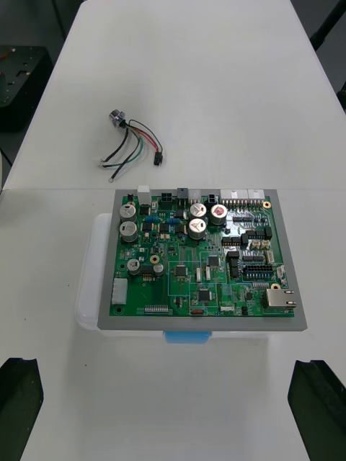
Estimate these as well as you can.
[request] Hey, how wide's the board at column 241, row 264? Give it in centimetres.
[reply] about 17.1 centimeters
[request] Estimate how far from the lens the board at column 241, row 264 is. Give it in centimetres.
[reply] about 28.9 centimeters
